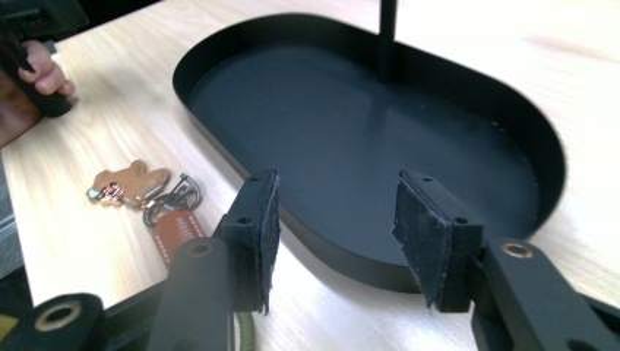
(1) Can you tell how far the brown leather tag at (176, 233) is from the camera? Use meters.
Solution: 0.181 meters
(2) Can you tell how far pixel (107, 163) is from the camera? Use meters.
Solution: 0.242 meters
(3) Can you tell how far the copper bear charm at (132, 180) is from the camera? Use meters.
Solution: 0.222 meters
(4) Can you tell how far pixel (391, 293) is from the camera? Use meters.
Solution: 0.155 meters
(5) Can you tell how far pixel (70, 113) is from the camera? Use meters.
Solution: 0.298 meters
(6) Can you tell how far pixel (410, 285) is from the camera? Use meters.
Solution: 0.145 meters
